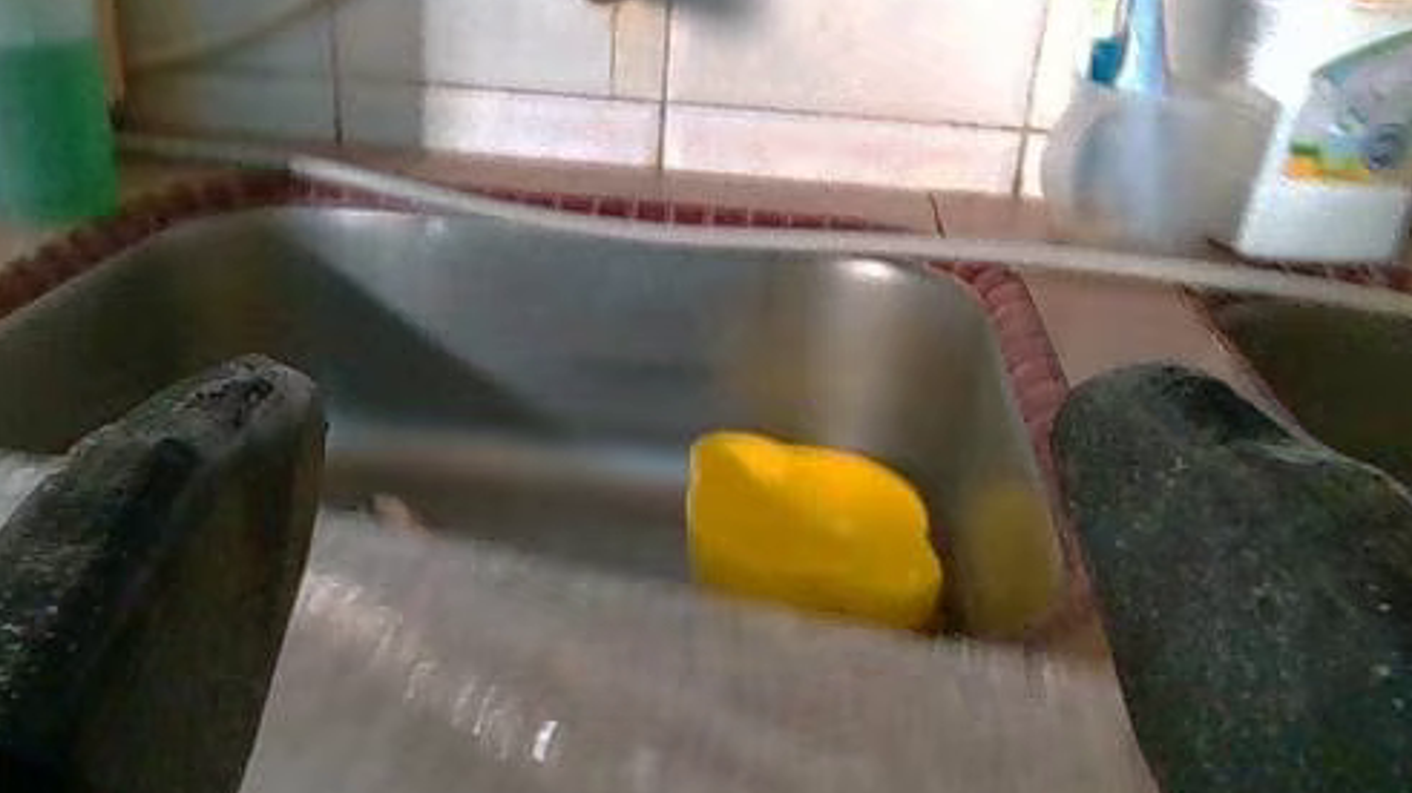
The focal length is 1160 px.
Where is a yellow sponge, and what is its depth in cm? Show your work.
Location: (815, 530)
Opposite edges: (685, 505), (937, 553)
Size in the image = √((937 - 685)² + (553 - 505)²) = 257 px
Actual size ≈ 11.2 cm
Distance = focal length · actual size / size in the image = 1160 · 11.2 / 257 = 50.6 cm
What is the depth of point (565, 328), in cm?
59.4
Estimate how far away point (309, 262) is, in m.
0.597
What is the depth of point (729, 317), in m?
0.573
